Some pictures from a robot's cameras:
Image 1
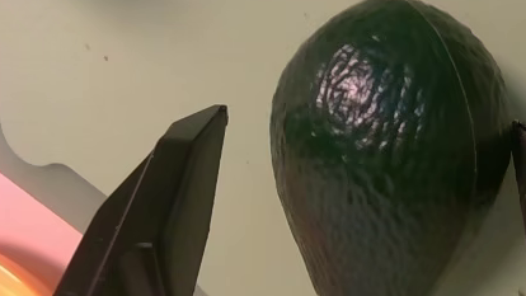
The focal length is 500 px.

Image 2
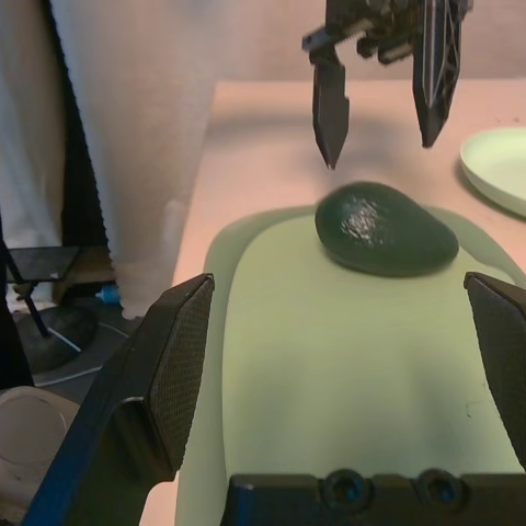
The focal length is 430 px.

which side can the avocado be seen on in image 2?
Right.
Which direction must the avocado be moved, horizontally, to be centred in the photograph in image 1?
Left.
